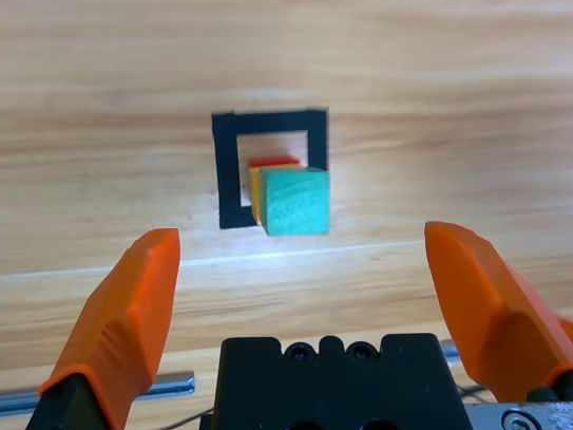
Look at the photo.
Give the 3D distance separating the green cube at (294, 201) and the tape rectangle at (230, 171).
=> The distance is about 12.5 centimeters.
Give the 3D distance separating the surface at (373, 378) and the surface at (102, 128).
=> The distance is about 33.7 centimeters.
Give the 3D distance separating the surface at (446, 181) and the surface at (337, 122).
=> The distance is about 12.5 centimeters.
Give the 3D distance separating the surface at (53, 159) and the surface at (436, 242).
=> The distance is about 32.8 centimeters.
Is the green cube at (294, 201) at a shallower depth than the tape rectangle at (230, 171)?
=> Yes
